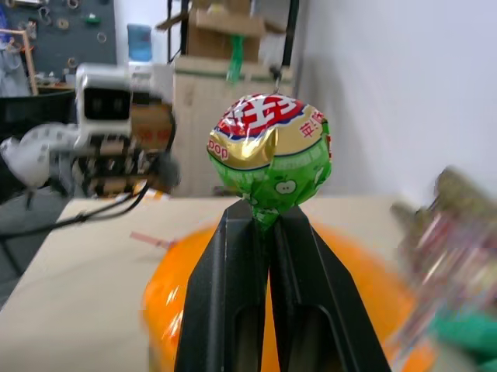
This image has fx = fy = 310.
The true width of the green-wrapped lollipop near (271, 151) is 2.9cm.
